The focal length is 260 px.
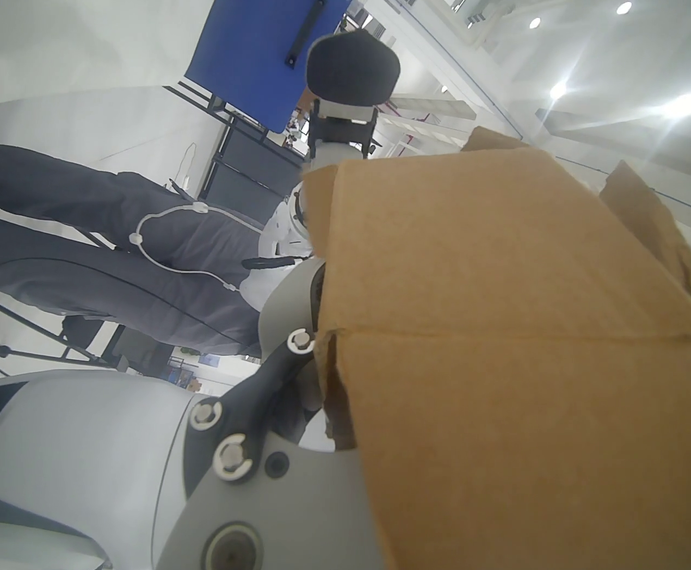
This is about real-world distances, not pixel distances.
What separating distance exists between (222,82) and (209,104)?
1.309 m

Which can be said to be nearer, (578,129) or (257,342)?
(257,342)

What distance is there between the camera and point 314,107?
0.594 ft

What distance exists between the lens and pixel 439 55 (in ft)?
14.195

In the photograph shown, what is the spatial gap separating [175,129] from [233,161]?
168.1 cm

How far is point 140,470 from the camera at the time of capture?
256 mm

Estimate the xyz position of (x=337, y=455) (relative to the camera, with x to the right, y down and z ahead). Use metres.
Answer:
(-0.002, 0.038, 0.057)

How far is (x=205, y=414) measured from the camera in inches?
2.65

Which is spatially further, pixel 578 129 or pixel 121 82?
pixel 578 129

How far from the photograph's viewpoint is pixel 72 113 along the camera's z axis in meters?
1.009

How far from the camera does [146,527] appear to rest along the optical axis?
0.786 feet

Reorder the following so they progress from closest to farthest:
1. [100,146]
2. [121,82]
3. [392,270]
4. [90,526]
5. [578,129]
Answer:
1. [392,270]
2. [90,526]
3. [121,82]
4. [100,146]
5. [578,129]

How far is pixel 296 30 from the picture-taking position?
50.5 cm

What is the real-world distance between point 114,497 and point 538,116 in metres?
6.555

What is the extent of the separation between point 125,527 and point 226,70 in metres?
0.758

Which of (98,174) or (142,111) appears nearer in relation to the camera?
(98,174)

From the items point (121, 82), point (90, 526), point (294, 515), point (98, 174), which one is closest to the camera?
point (294, 515)

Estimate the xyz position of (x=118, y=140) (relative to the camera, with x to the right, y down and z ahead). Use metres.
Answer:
(-1.390, -0.887, 1.463)

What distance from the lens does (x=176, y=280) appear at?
2.221 ft

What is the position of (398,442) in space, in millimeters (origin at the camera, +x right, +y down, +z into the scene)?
(11, 33, 54)

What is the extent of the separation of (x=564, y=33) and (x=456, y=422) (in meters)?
6.612

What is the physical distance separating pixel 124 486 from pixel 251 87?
71.5cm

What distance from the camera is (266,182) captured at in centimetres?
400.2
